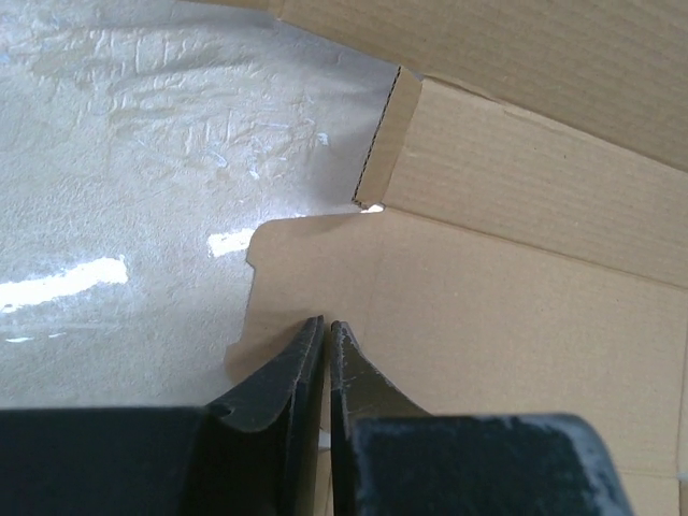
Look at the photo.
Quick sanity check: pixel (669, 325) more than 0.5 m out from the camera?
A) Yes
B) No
B

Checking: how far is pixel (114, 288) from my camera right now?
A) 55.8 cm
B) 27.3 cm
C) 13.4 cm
C

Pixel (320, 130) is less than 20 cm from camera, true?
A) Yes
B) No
A

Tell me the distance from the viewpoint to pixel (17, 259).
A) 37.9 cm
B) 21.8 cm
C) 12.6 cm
C

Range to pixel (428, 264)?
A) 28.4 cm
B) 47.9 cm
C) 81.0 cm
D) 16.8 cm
D

